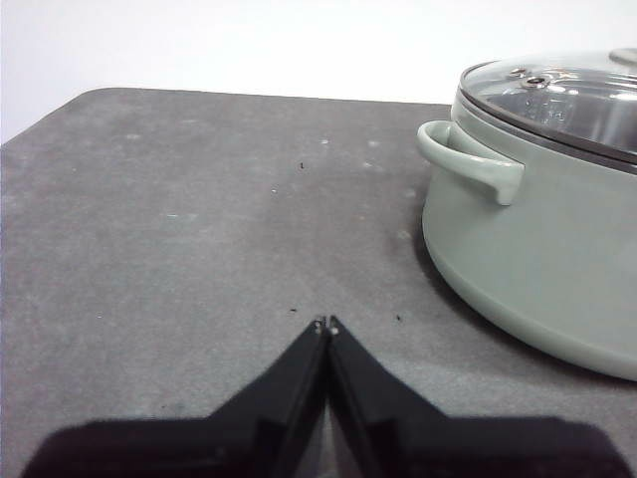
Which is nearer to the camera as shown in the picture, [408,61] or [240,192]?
[240,192]

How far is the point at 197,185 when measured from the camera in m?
0.465

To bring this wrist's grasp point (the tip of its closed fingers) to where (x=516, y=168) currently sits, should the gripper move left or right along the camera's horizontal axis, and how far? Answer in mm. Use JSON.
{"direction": "right", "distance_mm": 101}

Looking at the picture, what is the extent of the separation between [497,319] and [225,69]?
2.016 ft

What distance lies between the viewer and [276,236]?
0.392m

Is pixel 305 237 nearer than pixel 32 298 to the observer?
No

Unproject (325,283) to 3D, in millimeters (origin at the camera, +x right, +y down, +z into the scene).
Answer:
(0, 33, 341)

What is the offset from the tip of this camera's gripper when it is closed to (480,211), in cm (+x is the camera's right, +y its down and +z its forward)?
(9.2, -4.4, 13.6)

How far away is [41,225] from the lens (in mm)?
386

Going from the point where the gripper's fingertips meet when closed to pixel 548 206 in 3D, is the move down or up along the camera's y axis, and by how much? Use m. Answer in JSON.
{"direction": "up", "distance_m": 0.044}

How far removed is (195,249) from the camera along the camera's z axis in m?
0.368

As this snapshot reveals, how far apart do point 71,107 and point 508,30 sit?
0.676 metres

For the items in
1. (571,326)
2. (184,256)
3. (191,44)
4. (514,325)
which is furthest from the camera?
(191,44)

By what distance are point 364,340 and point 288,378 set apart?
0.207 m

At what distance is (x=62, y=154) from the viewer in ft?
1.672

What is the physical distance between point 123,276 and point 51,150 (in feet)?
0.916

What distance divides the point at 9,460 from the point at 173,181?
0.996 ft

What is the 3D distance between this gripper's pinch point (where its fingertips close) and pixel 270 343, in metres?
0.162

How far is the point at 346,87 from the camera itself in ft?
2.515

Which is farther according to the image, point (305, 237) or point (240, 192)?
point (240, 192)

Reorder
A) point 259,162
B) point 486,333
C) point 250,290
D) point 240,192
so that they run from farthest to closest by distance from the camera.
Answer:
point 259,162, point 240,192, point 250,290, point 486,333

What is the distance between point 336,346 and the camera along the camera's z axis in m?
0.109

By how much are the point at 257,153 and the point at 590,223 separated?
40.0cm

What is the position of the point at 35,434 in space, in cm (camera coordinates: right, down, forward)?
(-14.5, 9.8, 22.6)

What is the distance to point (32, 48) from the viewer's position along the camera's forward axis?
700 millimetres

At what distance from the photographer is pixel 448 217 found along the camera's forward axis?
304 mm

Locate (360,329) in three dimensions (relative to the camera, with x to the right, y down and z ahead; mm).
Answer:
(23, 60, 301)
